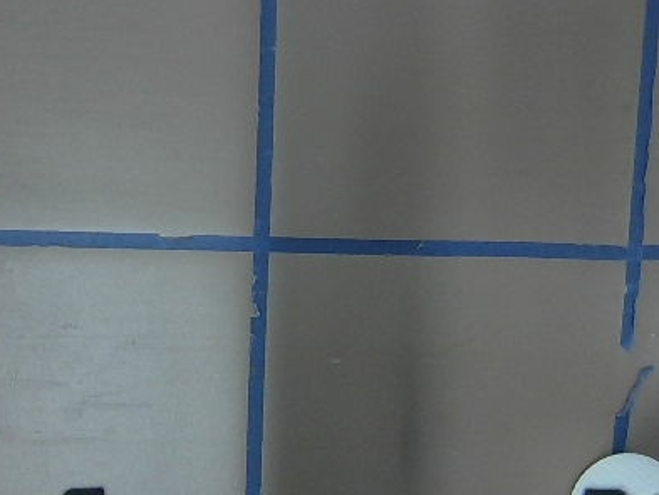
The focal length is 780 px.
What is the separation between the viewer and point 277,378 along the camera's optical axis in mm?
497

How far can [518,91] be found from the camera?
49.4 cm

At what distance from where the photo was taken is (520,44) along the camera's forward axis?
49.1cm

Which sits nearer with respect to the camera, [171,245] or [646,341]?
[171,245]

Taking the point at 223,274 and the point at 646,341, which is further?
the point at 646,341

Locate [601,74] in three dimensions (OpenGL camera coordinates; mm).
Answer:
(170, 109, -499)

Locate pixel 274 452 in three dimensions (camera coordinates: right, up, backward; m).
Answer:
(-0.036, -0.132, -0.502)

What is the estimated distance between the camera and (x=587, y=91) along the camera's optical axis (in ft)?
1.637

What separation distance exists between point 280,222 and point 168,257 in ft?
0.242

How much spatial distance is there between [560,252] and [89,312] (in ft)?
0.988

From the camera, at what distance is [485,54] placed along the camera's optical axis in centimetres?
48.9

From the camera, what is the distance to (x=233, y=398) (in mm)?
496

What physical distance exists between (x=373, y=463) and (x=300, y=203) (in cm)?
17.5

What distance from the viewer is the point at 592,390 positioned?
0.522 meters

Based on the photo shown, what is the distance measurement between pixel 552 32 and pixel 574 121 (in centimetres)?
5.7

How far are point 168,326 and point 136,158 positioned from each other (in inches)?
4.21

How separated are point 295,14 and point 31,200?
199 millimetres

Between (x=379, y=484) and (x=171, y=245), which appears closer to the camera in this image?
(x=171, y=245)

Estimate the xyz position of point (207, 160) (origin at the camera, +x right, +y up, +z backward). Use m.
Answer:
(-0.076, 0.054, -0.477)

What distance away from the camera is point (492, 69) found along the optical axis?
19.31 inches

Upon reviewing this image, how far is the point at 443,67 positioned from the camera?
0.487 metres
